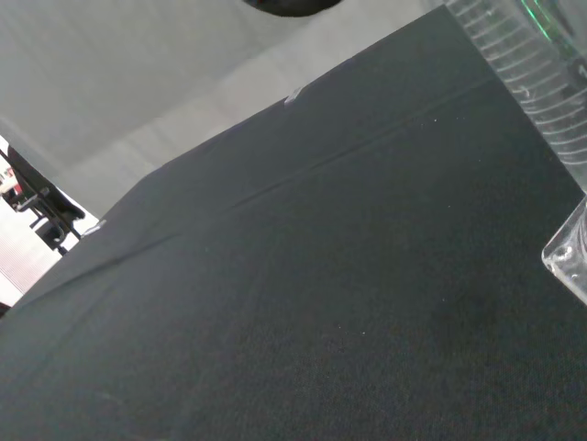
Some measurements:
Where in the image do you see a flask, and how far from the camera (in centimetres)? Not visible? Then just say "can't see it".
can't see it
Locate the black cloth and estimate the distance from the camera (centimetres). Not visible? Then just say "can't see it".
x=303, y=304, 29 centimeters
